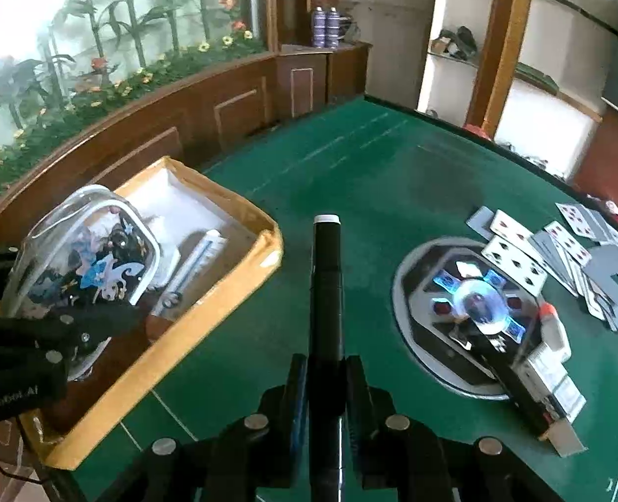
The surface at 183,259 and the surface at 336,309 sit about 233 millimeters from each other.
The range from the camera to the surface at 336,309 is 123 millimeters.
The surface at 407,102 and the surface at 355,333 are 1625 millimeters apart.
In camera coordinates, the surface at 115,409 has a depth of 188 millimeters.
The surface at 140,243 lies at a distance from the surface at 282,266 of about 192 millimeters.
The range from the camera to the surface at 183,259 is 304 millimeters.
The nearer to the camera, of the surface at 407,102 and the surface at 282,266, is the surface at 282,266.
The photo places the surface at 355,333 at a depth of 259 millimeters.
